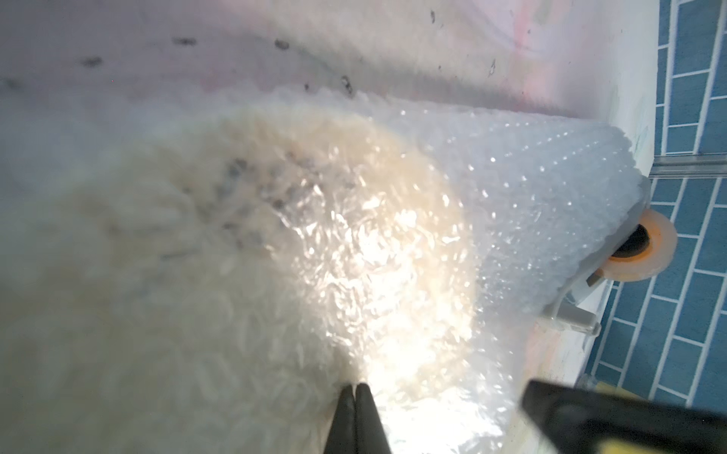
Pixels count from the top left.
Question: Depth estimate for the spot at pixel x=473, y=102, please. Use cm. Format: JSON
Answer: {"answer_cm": 11.4}

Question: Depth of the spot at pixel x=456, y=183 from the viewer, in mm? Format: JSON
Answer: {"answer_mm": 105}

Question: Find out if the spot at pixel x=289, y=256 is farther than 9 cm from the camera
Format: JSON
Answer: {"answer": false}

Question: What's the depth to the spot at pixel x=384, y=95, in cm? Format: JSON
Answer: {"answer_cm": 8.5}

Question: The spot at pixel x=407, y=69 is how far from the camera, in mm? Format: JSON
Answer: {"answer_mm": 89}

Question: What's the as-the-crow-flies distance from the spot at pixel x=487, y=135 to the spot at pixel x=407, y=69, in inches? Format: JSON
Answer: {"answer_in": 2.0}

